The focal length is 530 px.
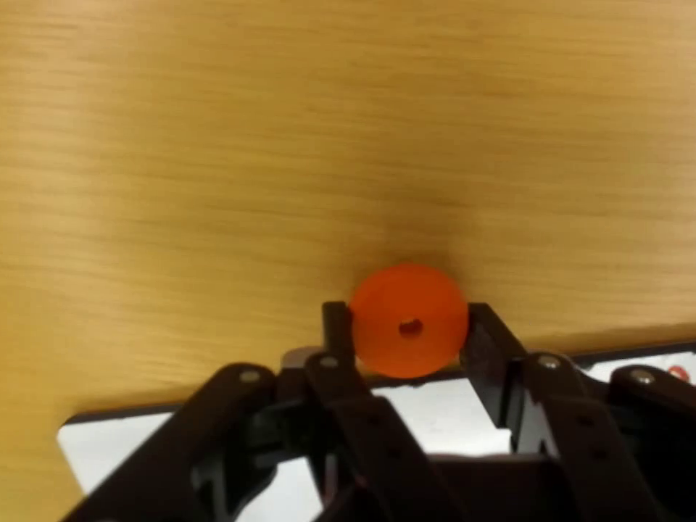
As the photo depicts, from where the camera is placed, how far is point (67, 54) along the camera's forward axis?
15.6cm

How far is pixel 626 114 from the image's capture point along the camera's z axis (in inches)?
6.40

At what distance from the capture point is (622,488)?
8.1cm

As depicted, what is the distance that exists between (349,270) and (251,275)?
0.112 ft

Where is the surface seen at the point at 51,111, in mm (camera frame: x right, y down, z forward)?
(-94, -47, 162)

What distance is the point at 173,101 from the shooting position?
6.33 inches

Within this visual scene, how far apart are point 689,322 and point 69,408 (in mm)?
231

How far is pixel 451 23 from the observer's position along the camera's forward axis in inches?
6.02

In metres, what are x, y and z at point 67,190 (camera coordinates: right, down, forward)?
(-0.094, -0.024, 0.172)

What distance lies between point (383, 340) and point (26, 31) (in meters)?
0.141

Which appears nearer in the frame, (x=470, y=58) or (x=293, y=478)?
(x=470, y=58)

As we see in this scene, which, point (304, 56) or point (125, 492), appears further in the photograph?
point (304, 56)

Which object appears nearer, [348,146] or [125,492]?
[125,492]

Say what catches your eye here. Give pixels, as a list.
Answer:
- orange ring [399,290]

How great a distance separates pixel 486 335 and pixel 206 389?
0.078 metres

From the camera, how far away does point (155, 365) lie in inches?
7.81

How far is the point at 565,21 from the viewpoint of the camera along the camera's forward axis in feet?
0.502

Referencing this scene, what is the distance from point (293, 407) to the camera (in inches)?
4.58
